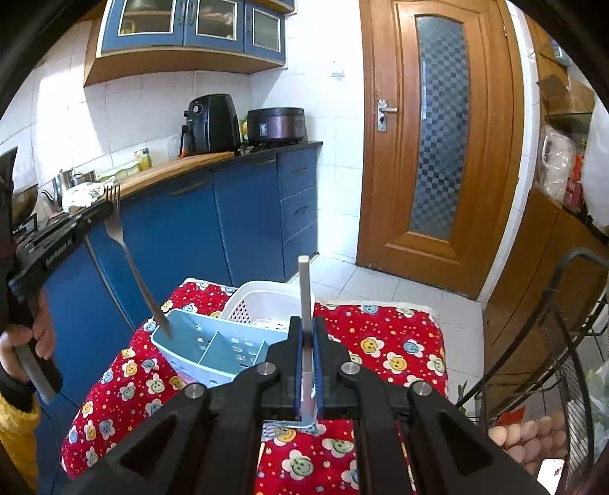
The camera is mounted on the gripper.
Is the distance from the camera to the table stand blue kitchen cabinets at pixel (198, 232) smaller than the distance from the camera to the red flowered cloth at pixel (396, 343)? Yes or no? No.
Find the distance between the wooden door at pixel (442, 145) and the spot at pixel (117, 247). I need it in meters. 1.388
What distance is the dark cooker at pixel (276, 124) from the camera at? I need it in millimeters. 1007
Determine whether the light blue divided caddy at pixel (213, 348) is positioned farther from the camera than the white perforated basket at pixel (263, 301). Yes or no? No.
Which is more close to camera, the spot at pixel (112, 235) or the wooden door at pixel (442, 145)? spot at pixel (112, 235)
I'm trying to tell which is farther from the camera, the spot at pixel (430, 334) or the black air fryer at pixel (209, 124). black air fryer at pixel (209, 124)
